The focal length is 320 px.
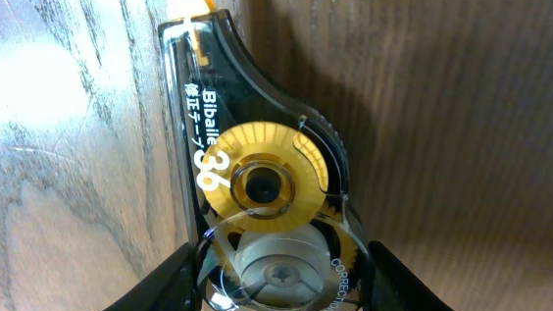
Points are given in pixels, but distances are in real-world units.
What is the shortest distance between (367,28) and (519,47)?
0.04 meters

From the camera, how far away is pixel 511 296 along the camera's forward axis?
0.14 m

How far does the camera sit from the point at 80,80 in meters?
0.09

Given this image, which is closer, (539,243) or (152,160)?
(152,160)

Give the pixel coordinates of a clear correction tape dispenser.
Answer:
[266,183]

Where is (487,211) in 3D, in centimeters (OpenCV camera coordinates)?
(7.5, 2.0, 11.3)

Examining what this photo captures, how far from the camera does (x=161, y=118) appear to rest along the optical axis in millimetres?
92

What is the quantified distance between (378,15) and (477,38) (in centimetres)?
2.7

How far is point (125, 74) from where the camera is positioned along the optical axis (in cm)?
8.7

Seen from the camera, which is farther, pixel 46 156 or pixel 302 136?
pixel 46 156

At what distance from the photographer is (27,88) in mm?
88

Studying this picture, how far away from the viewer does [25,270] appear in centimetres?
12.6

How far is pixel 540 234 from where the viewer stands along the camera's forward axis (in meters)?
0.12

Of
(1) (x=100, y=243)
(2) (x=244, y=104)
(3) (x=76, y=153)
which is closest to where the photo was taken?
(2) (x=244, y=104)

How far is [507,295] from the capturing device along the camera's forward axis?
141 mm

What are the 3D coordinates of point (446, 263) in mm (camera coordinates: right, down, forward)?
(68, 43, 128)

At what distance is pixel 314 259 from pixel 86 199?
81 millimetres

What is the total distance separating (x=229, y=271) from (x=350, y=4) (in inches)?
2.76
